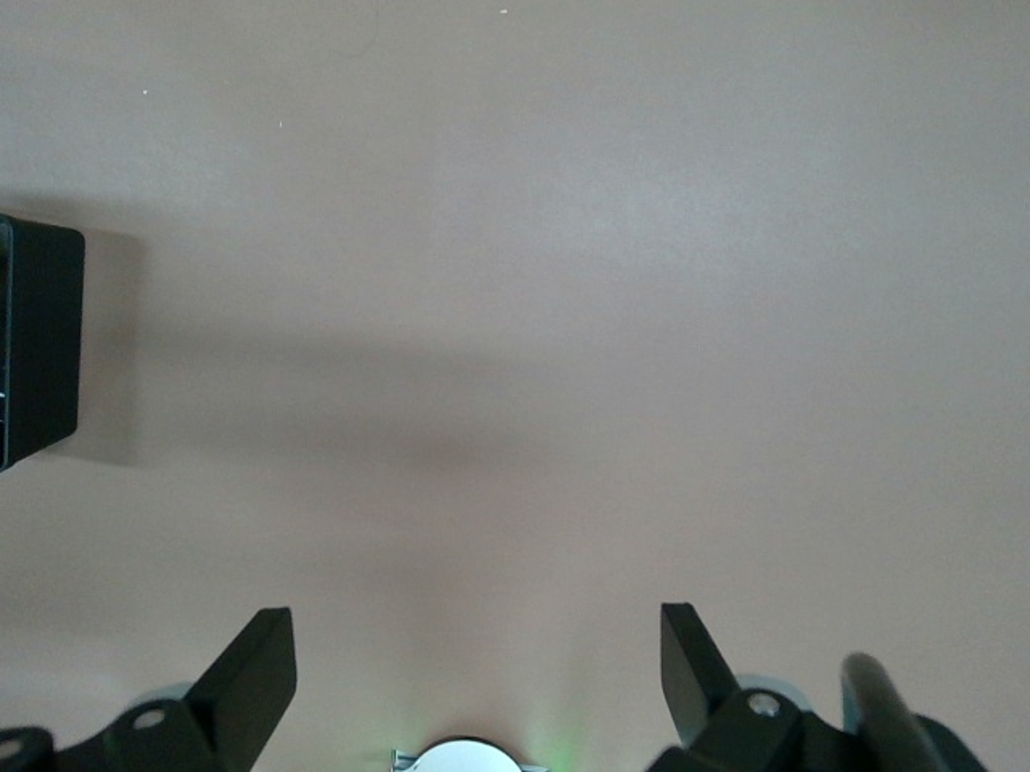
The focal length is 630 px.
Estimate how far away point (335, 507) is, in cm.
68.9
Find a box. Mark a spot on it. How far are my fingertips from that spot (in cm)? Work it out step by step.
Where the fingertips would meet: at (478, 615), depth: about 16.4 cm
Box: at (37, 340), depth: about 58.8 cm
Forward = object depth - fingertip depth = 58.8 - 16.4 = 42.4 cm
Right of the fingertips: about -44.8 cm
Down from the fingertips: about -10.6 cm
Distance = sqrt(forward^2 + right^2 + down^2) = sqrt(42.4^2 + (-44.8)^2 + (-10.6)^2) = 62.6 cm
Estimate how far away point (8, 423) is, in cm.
57.0
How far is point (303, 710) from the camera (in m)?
0.74
